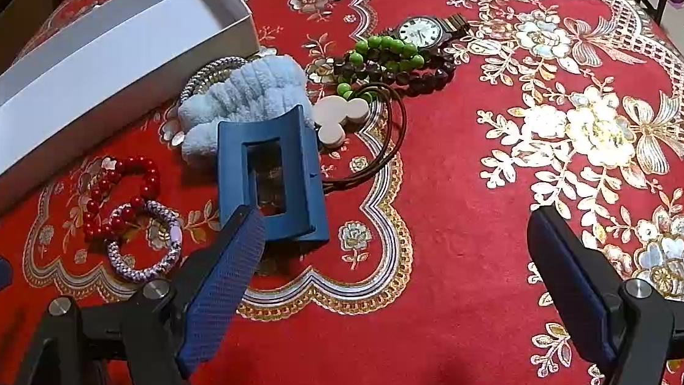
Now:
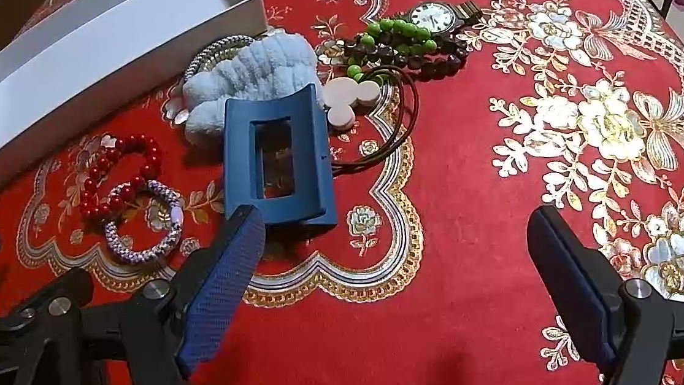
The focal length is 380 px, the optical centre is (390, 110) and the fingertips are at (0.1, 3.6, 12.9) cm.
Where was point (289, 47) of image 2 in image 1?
[278, 69]
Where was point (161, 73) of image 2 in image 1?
[158, 95]
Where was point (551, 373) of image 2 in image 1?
[541, 379]
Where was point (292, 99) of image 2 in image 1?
[281, 120]
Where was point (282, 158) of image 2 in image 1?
[275, 176]
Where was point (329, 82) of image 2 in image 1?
[319, 101]
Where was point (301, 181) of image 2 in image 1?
[292, 200]
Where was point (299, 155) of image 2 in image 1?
[289, 174]
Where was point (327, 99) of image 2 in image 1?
[318, 118]
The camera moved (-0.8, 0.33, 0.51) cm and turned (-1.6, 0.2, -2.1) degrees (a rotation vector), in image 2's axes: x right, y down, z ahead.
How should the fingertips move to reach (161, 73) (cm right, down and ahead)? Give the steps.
Same point in image 1: (158, 95)
Lens distortion: too large to triangulate
Depth by eye ≈ 24.9 cm
Right of the camera ≈ -17.3 cm
Down from the camera ≈ -2.8 cm
Offset = (right, down, depth) - fingertips = (-17.3, -2.8, 24.9) - (0.1, 3.6, 12.9) = (-17.4, -6.4, 12.0) cm
Would closing now pinch that exact spot? no
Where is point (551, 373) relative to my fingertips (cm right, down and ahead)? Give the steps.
Same point in image 1: (541, 379)
Lens distortion: too large to triangulate
Depth by eye ≈ 12.5 cm
Right of the camera ≈ 7.0 cm
Down from the camera ≈ 11.4 cm
Offset = (right, down, depth) - fingertips = (7.0, 11.4, 12.5) - (0.1, 3.6, 12.9) = (6.9, 7.8, -0.4) cm
Would closing now pinch that exact spot? no
